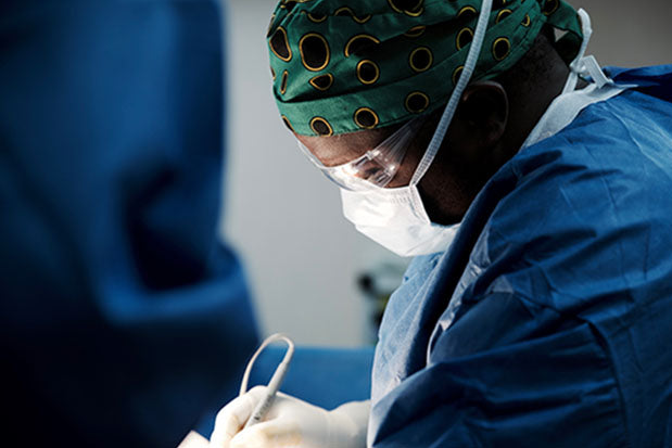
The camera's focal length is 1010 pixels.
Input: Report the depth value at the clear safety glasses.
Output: Estimated at 40.5in.
